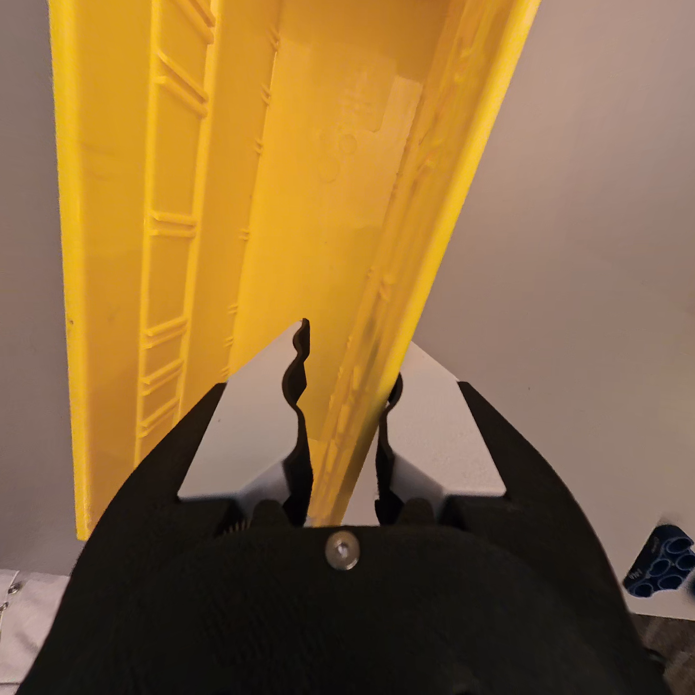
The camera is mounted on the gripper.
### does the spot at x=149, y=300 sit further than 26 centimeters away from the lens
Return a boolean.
false

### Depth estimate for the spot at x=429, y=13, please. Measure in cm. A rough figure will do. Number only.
14

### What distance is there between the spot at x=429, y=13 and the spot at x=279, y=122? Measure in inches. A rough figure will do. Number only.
3

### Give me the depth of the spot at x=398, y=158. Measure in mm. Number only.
157

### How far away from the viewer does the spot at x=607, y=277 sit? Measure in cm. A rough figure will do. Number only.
18

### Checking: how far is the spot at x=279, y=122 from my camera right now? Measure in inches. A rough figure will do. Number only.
6

